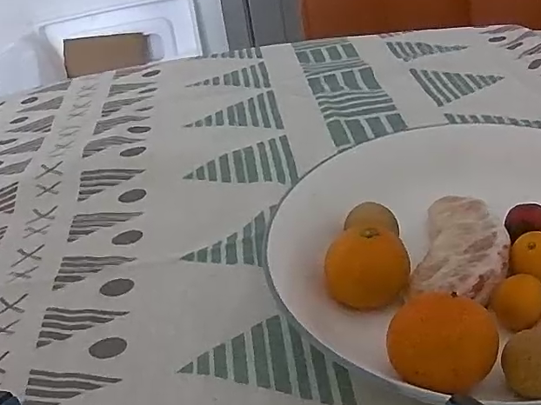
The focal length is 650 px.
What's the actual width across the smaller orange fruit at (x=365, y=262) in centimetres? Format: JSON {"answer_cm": 3.8}
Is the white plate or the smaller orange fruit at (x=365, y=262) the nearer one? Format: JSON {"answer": "smaller orange fruit"}
